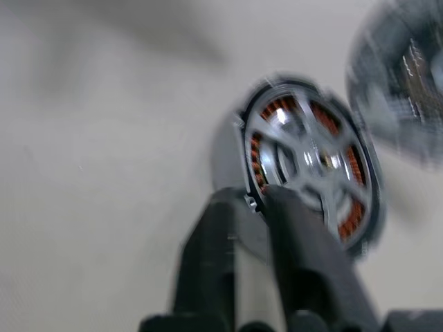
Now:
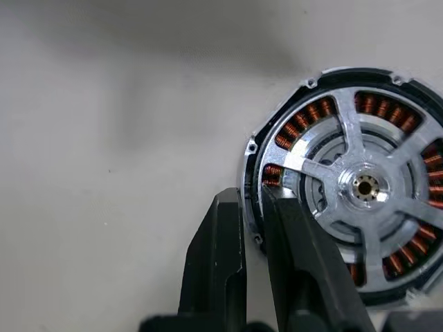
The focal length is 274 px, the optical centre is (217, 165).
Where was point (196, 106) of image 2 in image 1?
[123, 33]
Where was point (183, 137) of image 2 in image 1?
[107, 58]
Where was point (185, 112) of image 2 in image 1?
[111, 36]
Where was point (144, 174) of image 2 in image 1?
[53, 88]
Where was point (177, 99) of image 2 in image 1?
[102, 23]
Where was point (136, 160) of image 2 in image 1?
[45, 72]
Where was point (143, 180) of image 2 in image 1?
[52, 93]
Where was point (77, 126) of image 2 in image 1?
out of view
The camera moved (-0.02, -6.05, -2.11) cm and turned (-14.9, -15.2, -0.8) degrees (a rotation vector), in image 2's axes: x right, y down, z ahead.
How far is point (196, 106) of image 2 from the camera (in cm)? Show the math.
Same point in image 1: (123, 33)
Lens distortion: small
Without the rotation = (123, 33) rotated by (14.9, 15.2, 0.8) degrees = (193, -59)
Shift in y = -59 - 106 = -165 px
Pixels from centre = -59 - 165 = -224 px
Depth = (focal length * move down - pixels from centre * move ahead) / shift = (274 * (-6.05) - (-224) * (-2.11)) / (-165) = (-1657.7 - 472.64) / (-165) = -2130.34 / (-165) = 12.9 cm
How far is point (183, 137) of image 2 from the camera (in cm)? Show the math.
Same point in image 1: (107, 58)
Lens distortion: small
Without the rotation = (107, 58) rotated by (14.9, 15.2, 0.8) degrees = (178, -25)
Shift in y = -25 - 137 = -162 px
Pixels from centre = -25 - 165 = -190 px
Depth = (focal length * move down - pixels from centre * move ahead) / shift = (274 * (-6.05) - (-190) * (-2.11)) / (-162) = (-1657.7 - 400.9) / (-162) = -2058.6 / (-162) = 12.7 cm
